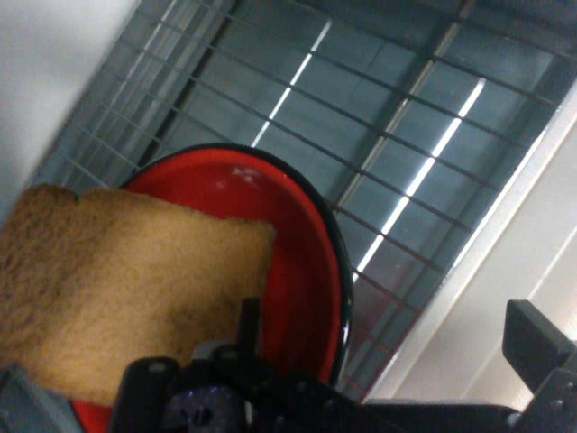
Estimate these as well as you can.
Compute the depth of the surface at (x=459, y=308) in camera coordinates.
Answer:
Looks like 27.1 centimetres.
Compute the depth of the surface at (x=141, y=92) in camera coordinates.
Answer:
Looks like 42.1 centimetres.
Compute the depth of the surface at (x=287, y=244) in camera coordinates.
Answer:
Looks like 27.8 centimetres.
